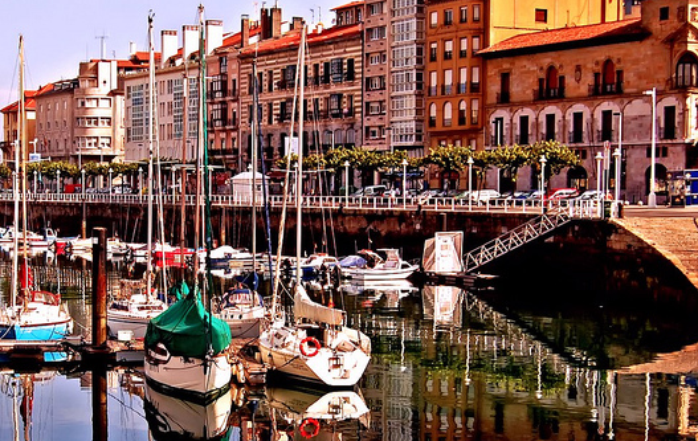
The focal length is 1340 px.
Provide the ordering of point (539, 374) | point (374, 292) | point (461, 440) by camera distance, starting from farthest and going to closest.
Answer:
point (374, 292) → point (539, 374) → point (461, 440)

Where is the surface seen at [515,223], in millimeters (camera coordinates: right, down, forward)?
(8753, 170, 72027)

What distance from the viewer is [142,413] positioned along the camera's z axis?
32819 mm

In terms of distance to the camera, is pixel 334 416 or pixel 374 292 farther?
pixel 374 292

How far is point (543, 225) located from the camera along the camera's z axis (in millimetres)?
68719

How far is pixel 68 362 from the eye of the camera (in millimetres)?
39113

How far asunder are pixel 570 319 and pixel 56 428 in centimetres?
2770

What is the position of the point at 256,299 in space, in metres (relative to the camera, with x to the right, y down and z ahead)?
(-3.05, 2.62, 44.05)

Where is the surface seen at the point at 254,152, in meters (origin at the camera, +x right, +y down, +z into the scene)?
(-3.40, -2.44, 48.57)

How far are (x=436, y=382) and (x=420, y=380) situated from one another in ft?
1.57

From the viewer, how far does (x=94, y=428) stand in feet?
102

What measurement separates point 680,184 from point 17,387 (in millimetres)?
52872

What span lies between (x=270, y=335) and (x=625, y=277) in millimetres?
27928

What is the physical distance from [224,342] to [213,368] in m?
0.81

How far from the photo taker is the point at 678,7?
81145 mm

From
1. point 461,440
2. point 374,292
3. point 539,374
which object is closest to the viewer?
point 461,440

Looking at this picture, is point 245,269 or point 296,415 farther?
point 245,269

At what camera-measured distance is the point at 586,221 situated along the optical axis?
65.4 metres

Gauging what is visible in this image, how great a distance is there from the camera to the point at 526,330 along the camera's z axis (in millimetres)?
50832

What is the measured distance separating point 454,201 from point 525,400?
142 ft

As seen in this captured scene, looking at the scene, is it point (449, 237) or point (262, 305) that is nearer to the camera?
point (262, 305)

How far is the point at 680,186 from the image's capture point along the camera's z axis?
8021cm

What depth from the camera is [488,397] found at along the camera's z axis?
1438 inches
